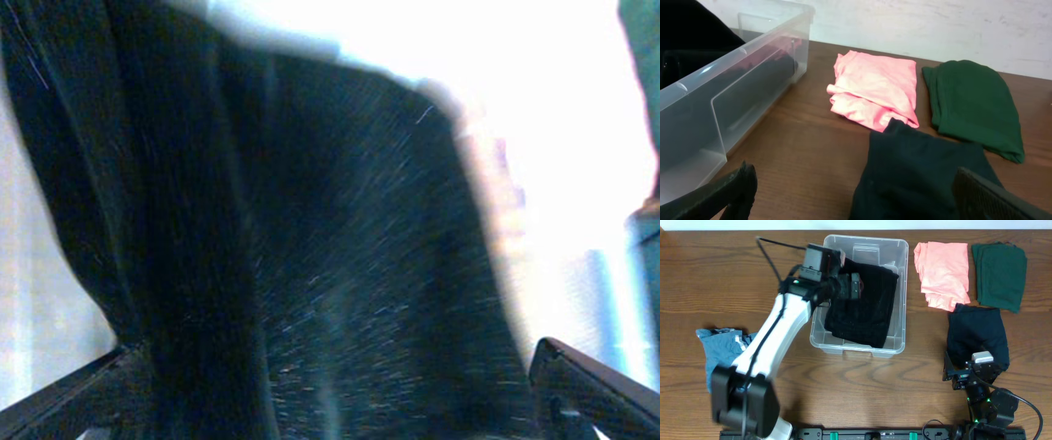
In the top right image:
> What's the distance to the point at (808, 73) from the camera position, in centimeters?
The depth is 45 centimeters.
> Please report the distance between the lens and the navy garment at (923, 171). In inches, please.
Around 10 inches.
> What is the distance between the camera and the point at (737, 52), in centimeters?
I'd estimate 22 centimeters.
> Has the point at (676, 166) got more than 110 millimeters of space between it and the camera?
yes
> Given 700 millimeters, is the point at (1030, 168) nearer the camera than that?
yes
